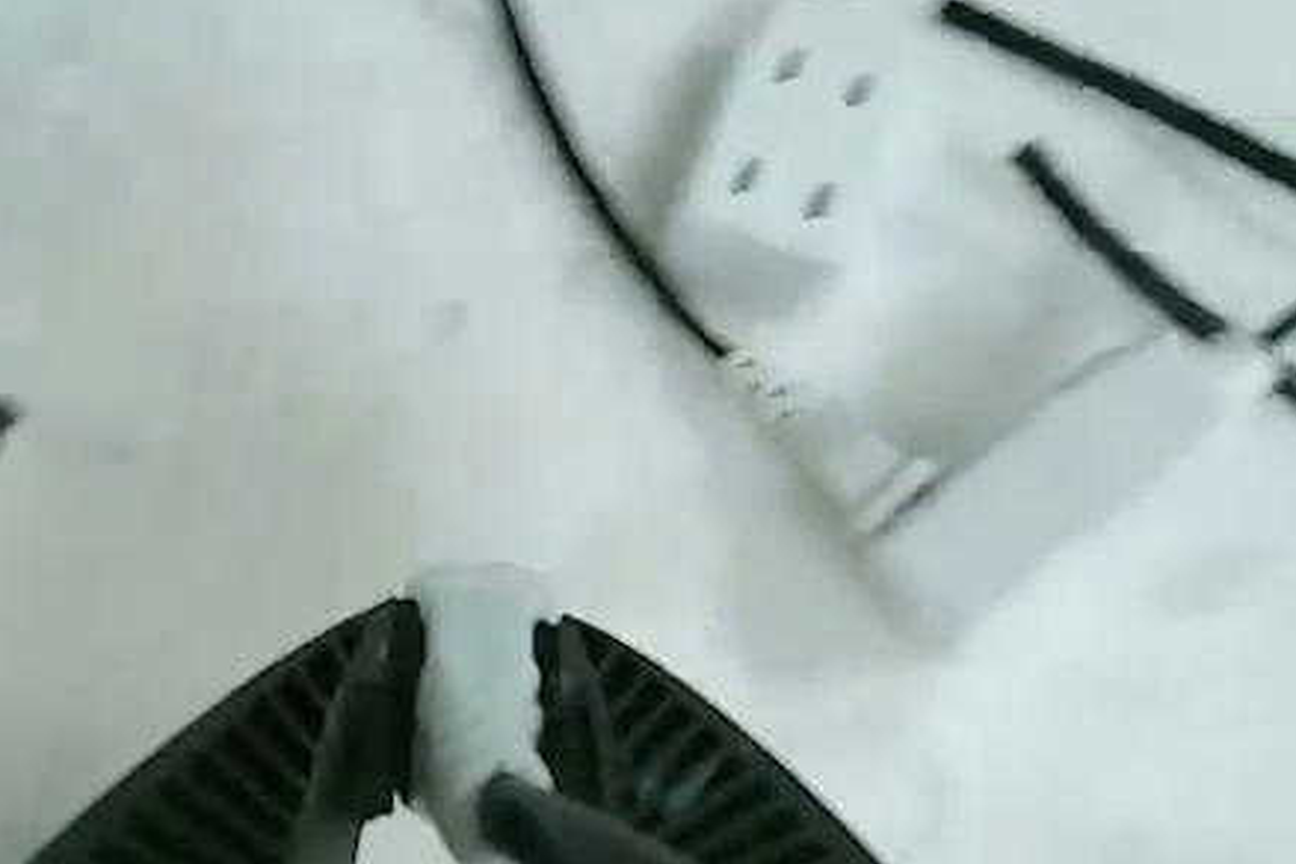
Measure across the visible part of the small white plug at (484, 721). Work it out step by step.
Physical size ≈ 1.2 cm
Edges: (414, 723), (541, 721)
Size in the image = √((541 - 414)² + (723 - 721)²) = 127 px
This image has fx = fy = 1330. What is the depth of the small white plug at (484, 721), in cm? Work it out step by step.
Depth = focal length × physical size / size in the image = 1330 × 1.2 / 127 = 12.6 cm
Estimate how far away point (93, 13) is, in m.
0.223
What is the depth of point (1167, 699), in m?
0.202
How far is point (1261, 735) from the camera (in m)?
0.202
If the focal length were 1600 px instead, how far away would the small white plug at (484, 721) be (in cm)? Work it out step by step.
Depth = focal length × physical size / size in the image = 1600 × 1.2 / 127 = 15.1 cm
